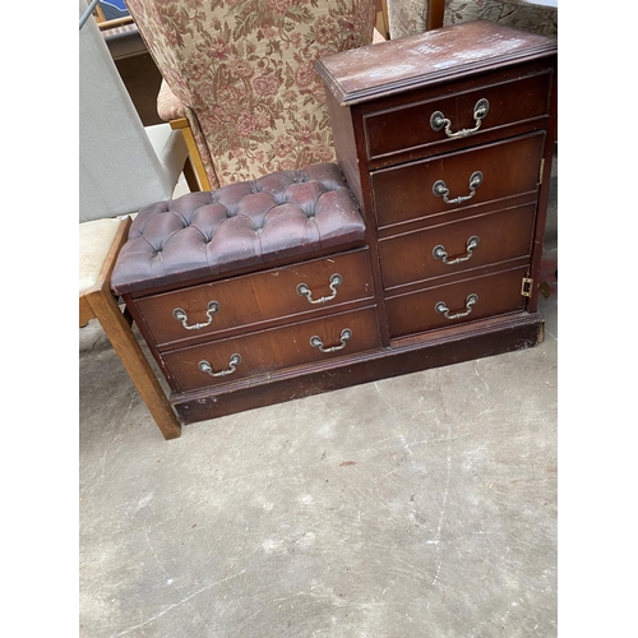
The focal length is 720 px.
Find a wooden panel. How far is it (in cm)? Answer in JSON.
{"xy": [363, 366], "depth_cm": 173.6}
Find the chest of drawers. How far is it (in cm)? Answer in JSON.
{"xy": [380, 255], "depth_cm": 156.7}
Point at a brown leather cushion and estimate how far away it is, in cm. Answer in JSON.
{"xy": [239, 227], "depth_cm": 154.2}
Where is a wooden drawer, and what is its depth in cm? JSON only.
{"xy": [258, 296], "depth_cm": 157.5}
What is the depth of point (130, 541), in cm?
156.0
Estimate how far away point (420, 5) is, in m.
1.646
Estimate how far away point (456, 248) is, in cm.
160.0
